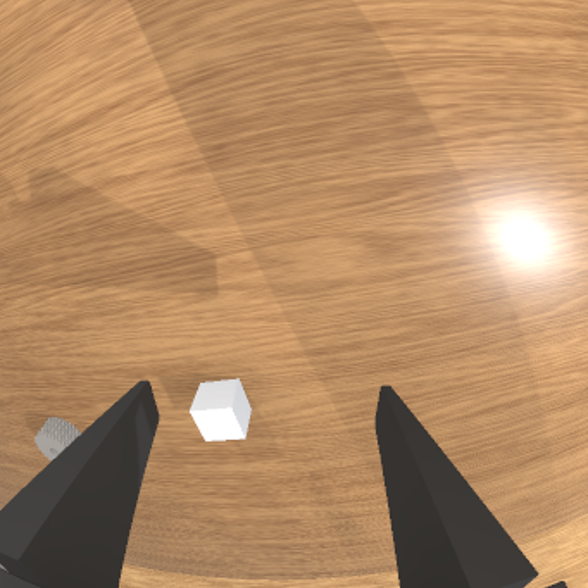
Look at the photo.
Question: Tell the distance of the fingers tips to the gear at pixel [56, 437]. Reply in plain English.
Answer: Roughly 20.2 centimetres.

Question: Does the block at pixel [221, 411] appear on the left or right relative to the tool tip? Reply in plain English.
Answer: Left, that's it.

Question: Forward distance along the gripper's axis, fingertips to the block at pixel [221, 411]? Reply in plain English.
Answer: Something like 4.7 centimetres.

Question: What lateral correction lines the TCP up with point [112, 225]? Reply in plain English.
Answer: Should be 7.8 centimetres left.

